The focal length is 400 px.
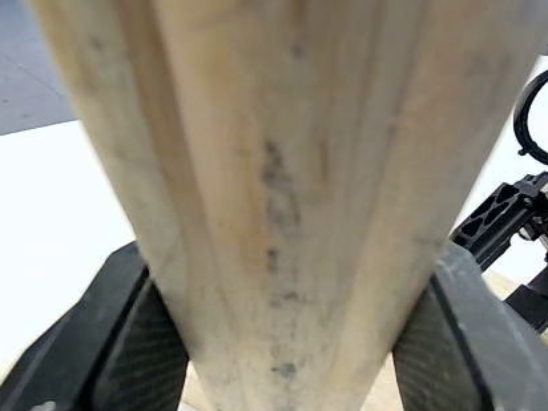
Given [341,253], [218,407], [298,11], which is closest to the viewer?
[298,11]

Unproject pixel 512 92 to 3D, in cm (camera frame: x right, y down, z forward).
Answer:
(2.5, -1.2, 4.0)

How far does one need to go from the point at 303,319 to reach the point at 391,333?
0.02 meters

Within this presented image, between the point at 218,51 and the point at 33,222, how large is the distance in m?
0.36

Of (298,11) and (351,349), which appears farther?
(351,349)

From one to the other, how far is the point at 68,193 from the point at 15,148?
0.10 metres

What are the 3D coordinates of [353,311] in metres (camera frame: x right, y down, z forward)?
(0.013, 0.017, 0.063)

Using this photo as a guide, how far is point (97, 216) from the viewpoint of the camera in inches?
14.22

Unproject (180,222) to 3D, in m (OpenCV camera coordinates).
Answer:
(-0.012, 0.002, 0.055)

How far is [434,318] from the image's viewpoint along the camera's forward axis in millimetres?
62

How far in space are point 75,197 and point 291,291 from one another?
368 millimetres

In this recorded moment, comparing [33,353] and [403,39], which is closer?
[403,39]

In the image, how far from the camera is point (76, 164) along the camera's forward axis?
0.42m

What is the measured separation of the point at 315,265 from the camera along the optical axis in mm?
56

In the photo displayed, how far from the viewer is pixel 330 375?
0.08 meters

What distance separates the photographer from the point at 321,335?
6.7 cm

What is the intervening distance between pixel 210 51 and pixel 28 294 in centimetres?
30.7

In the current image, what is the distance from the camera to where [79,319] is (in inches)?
2.47

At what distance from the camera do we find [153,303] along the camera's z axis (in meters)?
0.07

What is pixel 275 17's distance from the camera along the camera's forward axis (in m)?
0.03

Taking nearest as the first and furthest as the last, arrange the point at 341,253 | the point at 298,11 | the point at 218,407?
1. the point at 298,11
2. the point at 341,253
3. the point at 218,407

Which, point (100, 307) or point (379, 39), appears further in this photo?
point (100, 307)
